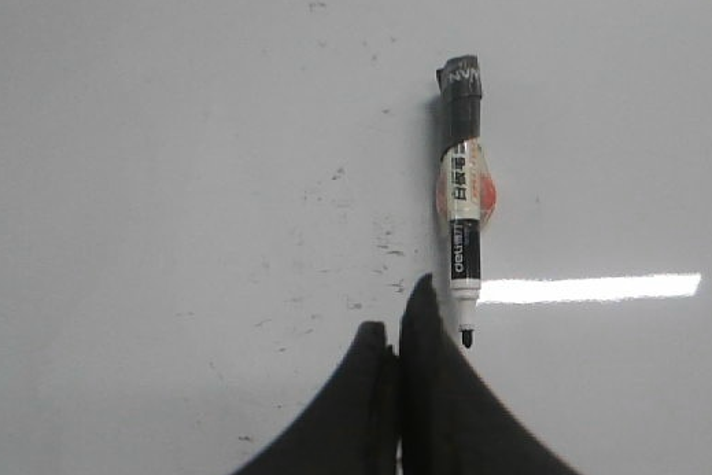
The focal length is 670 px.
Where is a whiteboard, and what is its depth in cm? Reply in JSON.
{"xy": [129, 124], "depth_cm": 35.3}
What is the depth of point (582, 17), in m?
0.355
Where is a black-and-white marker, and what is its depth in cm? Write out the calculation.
Position in the image: (461, 191)
Edge pixels: (458, 58), (470, 343)
Size in the image = √((470 − 458)² + (343 − 58)²) = 285 px
True size ≈ 13.6 cm
Depth = focal length × true size / size in the image = 670 × 13.6 / 285 = 32.0 cm
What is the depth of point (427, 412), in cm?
9.6
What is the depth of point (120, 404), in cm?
32.8
